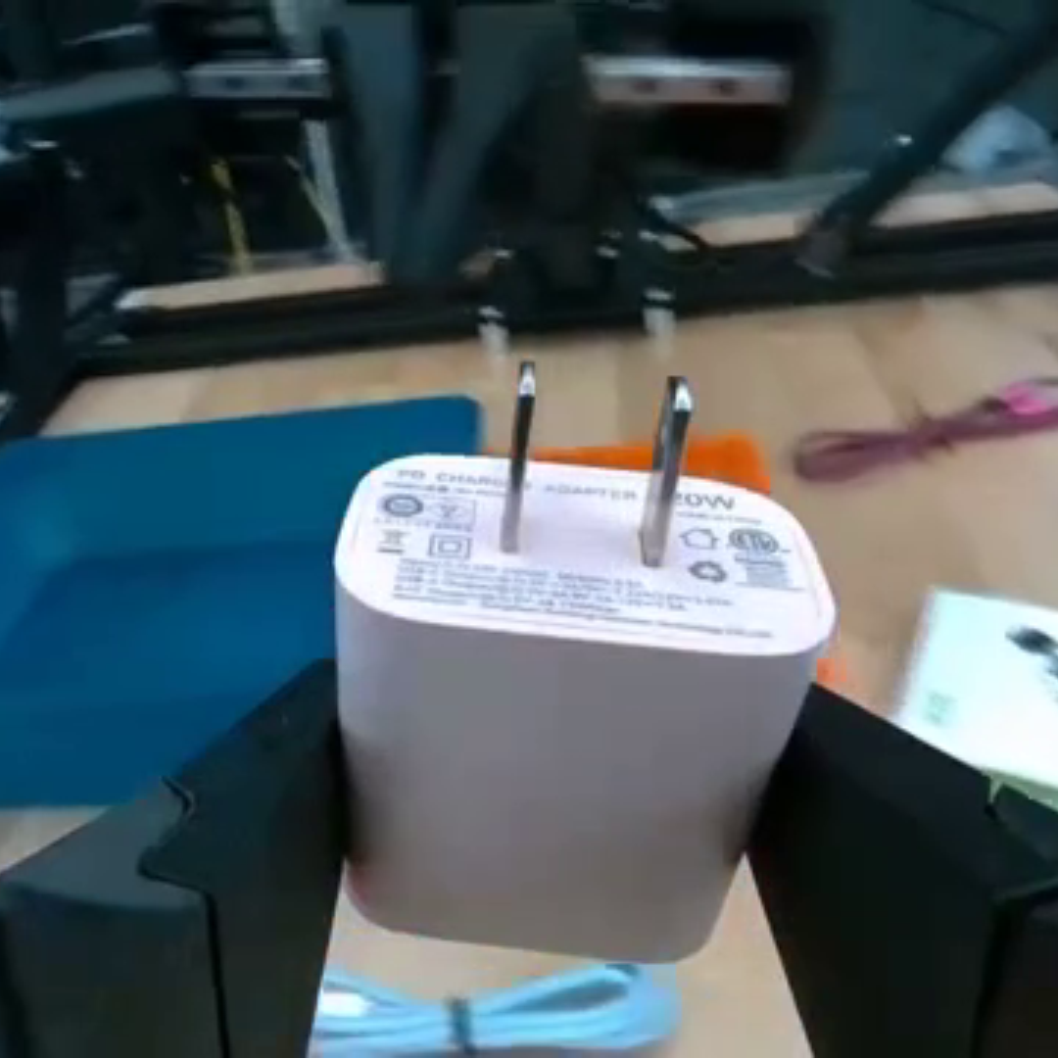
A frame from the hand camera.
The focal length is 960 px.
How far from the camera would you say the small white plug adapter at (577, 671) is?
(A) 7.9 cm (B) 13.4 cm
(A) 7.9 cm

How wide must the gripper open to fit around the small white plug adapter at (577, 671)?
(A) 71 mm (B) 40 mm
(B) 40 mm

